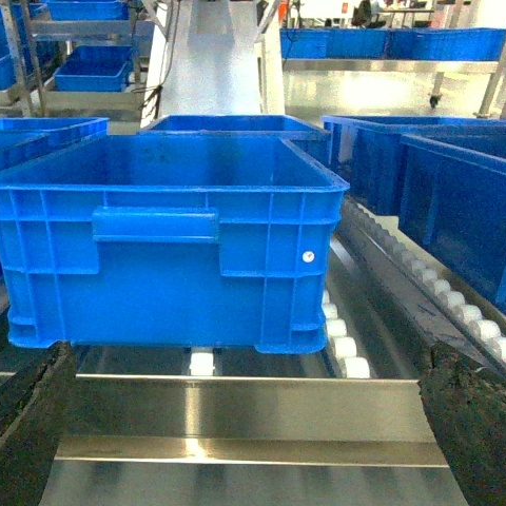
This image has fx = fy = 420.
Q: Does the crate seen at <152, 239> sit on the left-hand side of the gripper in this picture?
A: Yes.
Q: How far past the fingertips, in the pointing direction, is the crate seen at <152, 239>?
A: 23.2 cm.
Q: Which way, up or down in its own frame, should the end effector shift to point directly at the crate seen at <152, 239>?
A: Down.
